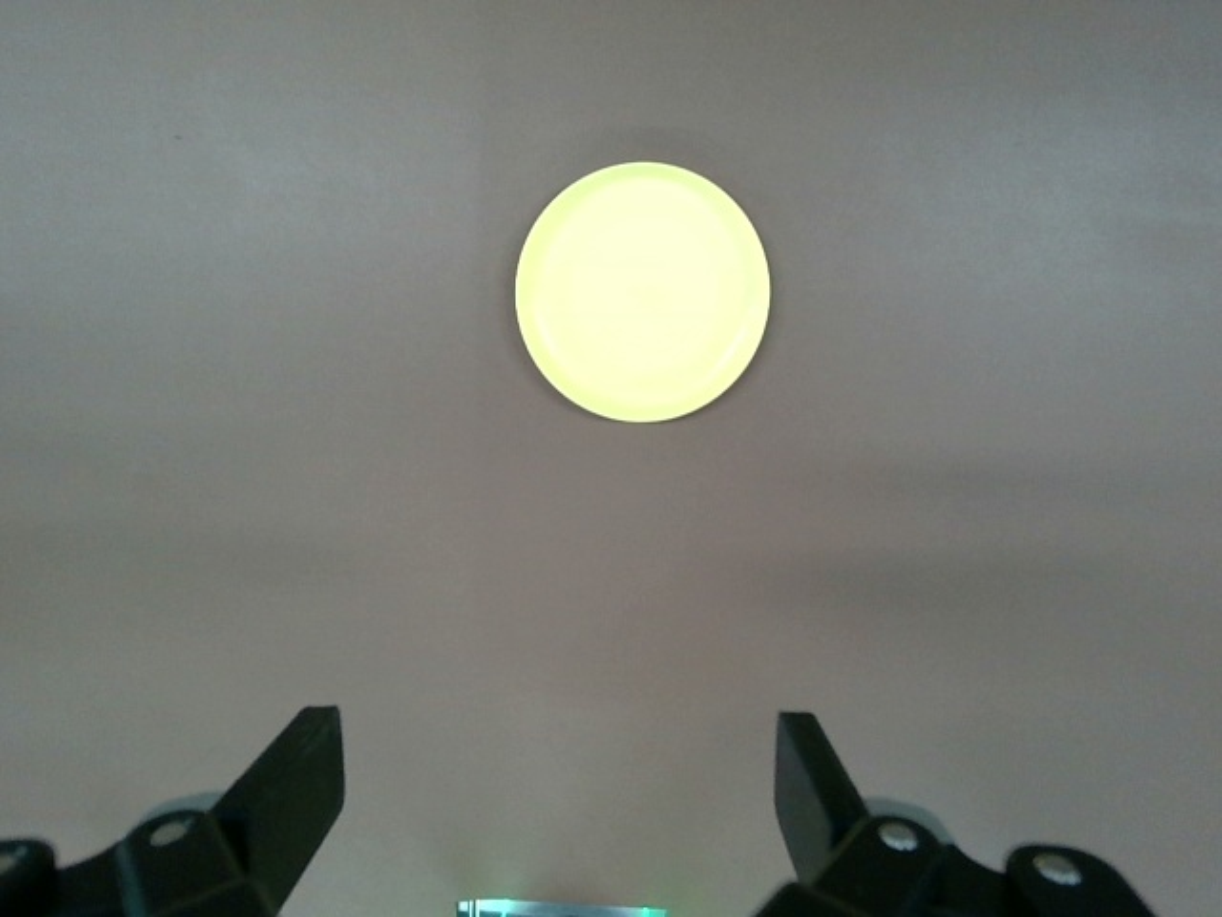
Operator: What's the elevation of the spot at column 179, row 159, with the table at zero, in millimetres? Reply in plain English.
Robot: It's 0 mm up.
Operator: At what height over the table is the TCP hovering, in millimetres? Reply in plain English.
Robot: I'd estimate 418 mm.
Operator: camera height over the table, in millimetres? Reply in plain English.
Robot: The camera is at 565 mm.
